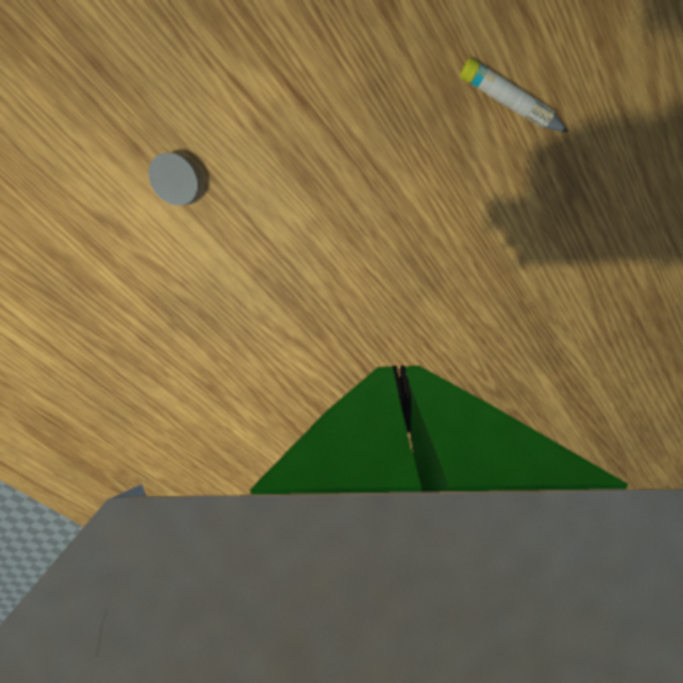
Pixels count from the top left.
gripper nearer the surface at (113, 270) vs the marker - The marker
the cap camera distance - 25.5 centimetres
offset to the surface at (164, 464), gripper frame - Left by 24.8 centimetres, down by 22.5 centimetres, forward by 18.9 centimetres
